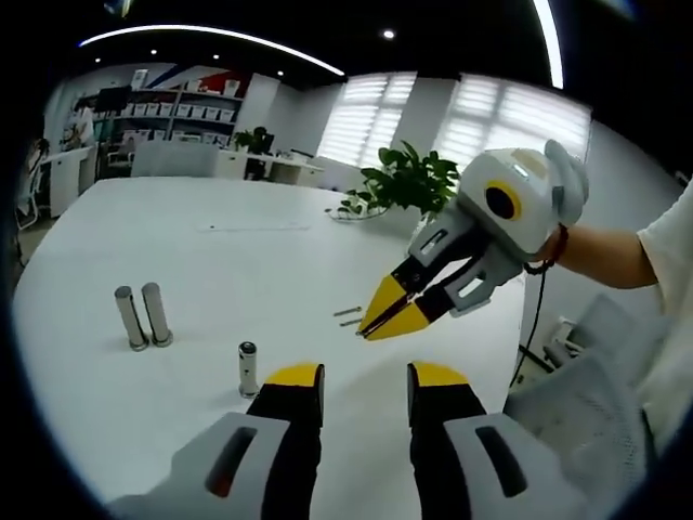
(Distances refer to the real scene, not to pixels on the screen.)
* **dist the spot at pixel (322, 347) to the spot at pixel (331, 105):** 4.64 meters
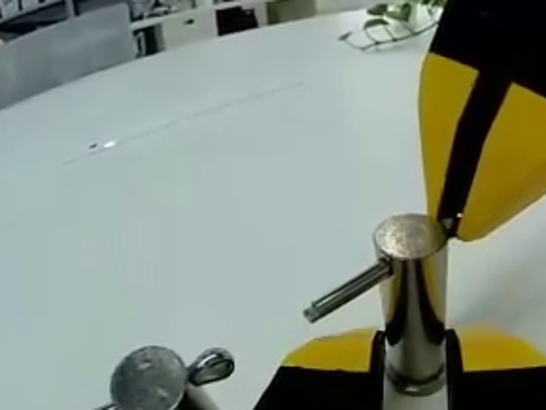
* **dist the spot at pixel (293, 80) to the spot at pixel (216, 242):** 0.32 meters
